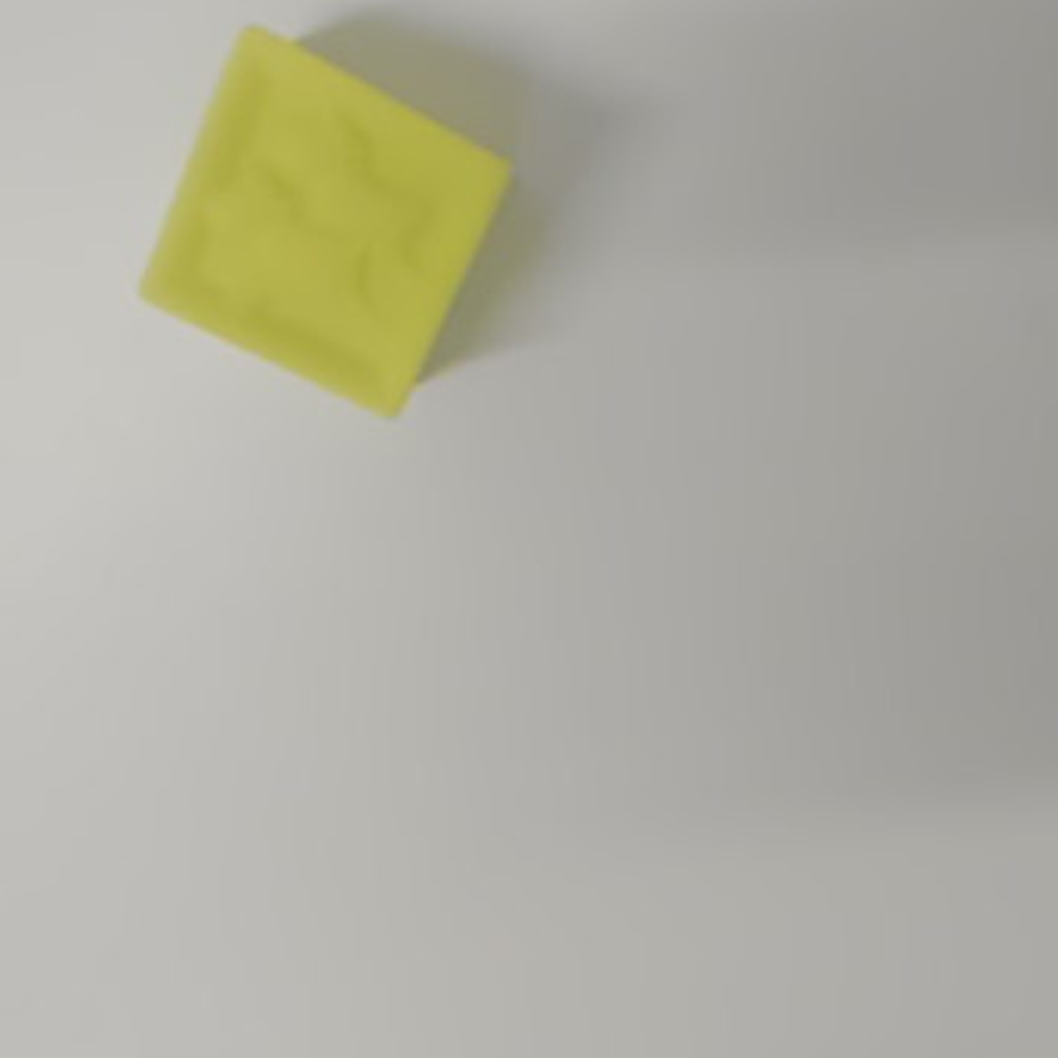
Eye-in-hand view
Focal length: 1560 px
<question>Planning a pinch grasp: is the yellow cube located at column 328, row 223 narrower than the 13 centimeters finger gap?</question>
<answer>Yes</answer>
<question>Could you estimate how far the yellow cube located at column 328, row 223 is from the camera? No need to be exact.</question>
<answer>~29 centimeters</answer>
